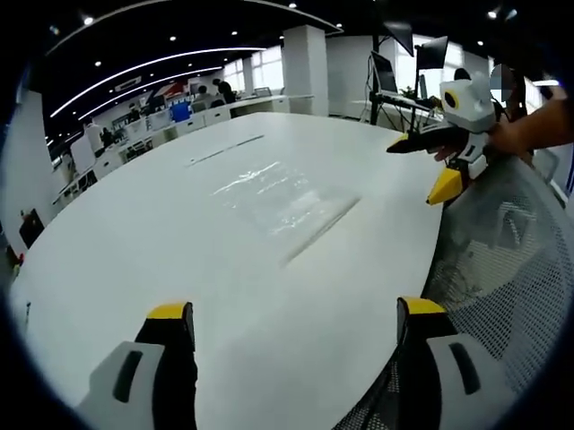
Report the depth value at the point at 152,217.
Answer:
291 mm
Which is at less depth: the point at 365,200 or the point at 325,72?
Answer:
the point at 365,200
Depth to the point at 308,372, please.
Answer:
115 mm
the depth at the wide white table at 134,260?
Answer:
210 mm
